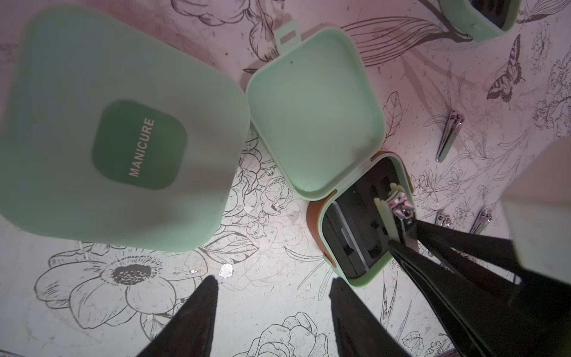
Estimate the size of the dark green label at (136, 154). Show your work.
Physical span ~ 4.0 cm
Edges: (128, 184), (149, 108)
Span in pixels = sqrt((149 - 128)**2 + (184 - 108)**2) = 79 px
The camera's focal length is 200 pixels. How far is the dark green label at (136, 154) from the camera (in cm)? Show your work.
Distance from the camera = focal length * physical span / span in pixels = 200 * 4.0 / 79 = 10.1 cm
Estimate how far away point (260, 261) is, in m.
0.177
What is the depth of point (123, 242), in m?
0.112
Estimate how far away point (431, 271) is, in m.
0.120
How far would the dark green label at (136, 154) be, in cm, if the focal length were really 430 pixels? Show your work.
Distance from the camera = focal length * physical span / span in pixels = 430 * 4.0 / 79 = 21.8 cm
